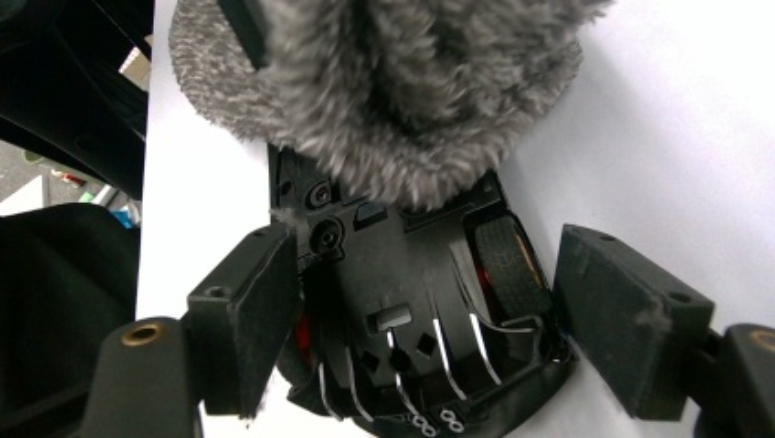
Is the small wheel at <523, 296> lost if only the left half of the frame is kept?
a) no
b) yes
b
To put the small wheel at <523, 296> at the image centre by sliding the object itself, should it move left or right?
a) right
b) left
b
